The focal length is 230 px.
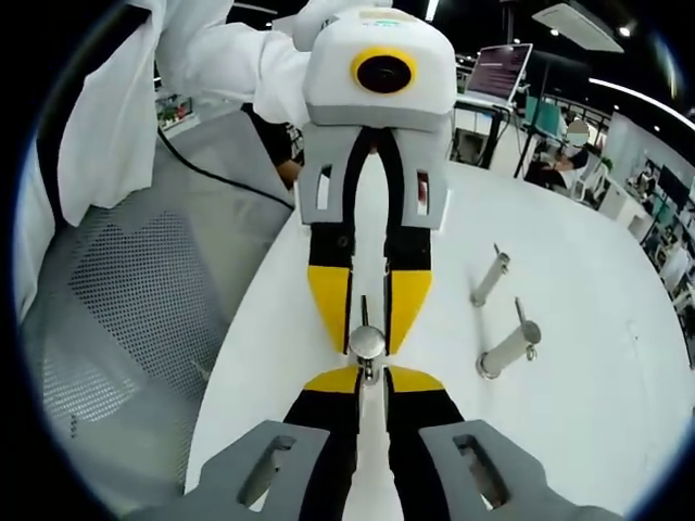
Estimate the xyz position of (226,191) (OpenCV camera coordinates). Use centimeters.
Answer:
(-16.1, -8.8, 23.0)

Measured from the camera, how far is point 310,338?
0.184m

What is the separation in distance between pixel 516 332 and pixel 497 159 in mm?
2171

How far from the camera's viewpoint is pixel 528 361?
0.164m

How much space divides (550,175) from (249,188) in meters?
2.442

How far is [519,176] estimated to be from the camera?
1650mm

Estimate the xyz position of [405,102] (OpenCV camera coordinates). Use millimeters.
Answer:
(21, -78, 89)

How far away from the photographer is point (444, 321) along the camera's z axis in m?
0.198

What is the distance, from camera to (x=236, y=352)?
0.549 ft

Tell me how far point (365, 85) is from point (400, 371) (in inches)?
5.35

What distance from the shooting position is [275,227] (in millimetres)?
294

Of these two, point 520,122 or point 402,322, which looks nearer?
point 402,322

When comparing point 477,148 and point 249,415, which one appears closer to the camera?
point 249,415

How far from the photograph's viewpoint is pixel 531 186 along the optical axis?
1.545 feet

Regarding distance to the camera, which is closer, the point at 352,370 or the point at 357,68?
the point at 357,68

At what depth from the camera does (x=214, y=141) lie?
20.2cm

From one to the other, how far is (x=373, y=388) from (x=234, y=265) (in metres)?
0.197
